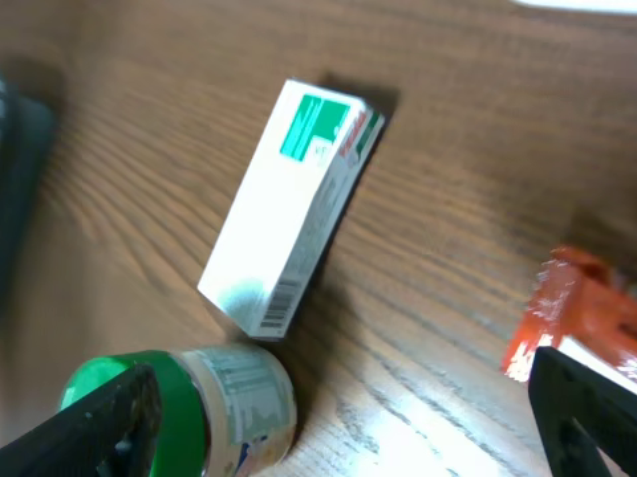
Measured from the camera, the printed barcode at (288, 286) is 204 millimeters away.
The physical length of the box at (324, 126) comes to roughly 118 millimeters.
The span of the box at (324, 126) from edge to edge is 52 millimeters.
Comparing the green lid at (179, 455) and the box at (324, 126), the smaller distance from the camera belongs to the green lid.
